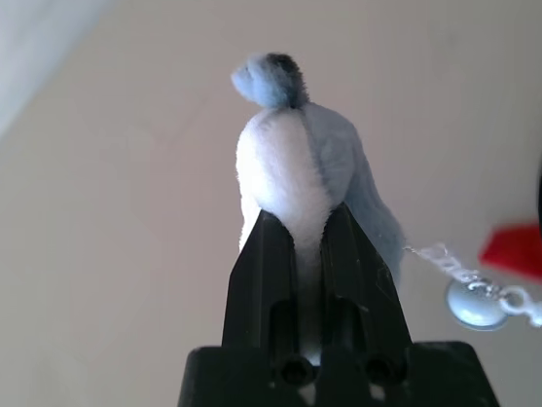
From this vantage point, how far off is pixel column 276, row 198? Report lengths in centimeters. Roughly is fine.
approximately 12 cm
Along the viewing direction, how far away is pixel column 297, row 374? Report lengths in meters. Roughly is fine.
approximately 0.07 m
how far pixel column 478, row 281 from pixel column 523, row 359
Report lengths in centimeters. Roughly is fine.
approximately 4 cm
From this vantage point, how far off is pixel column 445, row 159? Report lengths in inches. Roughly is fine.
approximately 9 in
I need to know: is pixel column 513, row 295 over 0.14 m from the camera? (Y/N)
Y
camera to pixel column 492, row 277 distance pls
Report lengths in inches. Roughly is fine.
approximately 8 in
